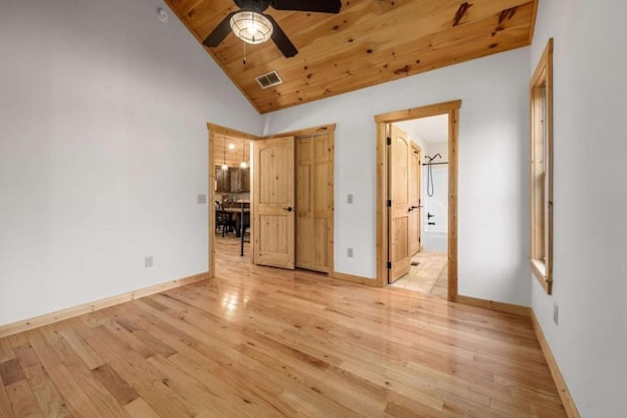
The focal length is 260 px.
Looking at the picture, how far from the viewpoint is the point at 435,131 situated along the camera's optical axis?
5.38 meters

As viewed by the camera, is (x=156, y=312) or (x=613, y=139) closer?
(x=613, y=139)

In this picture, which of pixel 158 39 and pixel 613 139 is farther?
pixel 158 39

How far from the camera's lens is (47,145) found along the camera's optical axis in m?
2.36

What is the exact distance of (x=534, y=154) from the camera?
2330 mm

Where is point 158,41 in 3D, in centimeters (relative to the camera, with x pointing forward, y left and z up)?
(315, 186, 201)

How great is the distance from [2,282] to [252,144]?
320 cm

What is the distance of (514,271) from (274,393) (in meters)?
2.42

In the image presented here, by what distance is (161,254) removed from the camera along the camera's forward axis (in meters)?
3.18

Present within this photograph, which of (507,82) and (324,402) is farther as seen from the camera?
(507,82)

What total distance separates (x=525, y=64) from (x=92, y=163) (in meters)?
4.30

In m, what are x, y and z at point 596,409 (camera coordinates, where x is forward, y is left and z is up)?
(1.04, -1.16, -0.82)

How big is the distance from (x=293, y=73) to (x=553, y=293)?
351 cm

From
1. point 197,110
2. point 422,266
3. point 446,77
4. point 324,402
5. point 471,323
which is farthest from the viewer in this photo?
point 422,266

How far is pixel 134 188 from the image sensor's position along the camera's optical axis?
2926 millimetres

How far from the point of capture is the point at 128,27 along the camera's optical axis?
9.52ft

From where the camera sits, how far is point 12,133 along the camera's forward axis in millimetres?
2194

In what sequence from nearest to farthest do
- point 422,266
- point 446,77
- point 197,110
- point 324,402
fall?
point 324,402, point 446,77, point 197,110, point 422,266

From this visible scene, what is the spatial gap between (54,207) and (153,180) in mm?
897

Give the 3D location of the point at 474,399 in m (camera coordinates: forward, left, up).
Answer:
(1.41, -0.89, -1.05)

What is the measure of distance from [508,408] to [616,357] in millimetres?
686

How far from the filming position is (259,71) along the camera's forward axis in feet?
11.9

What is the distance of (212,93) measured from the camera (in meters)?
3.68
